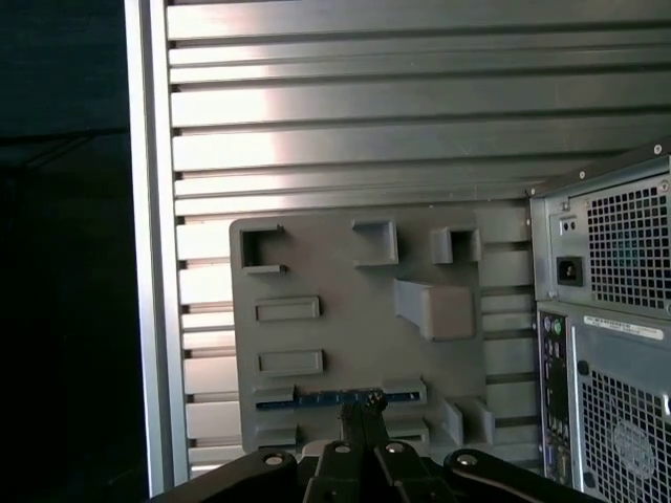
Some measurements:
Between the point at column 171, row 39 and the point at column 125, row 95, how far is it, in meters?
0.97m
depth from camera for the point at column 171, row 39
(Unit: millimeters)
374mm
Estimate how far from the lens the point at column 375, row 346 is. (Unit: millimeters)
365mm
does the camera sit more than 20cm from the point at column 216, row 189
Yes
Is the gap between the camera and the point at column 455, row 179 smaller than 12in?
No
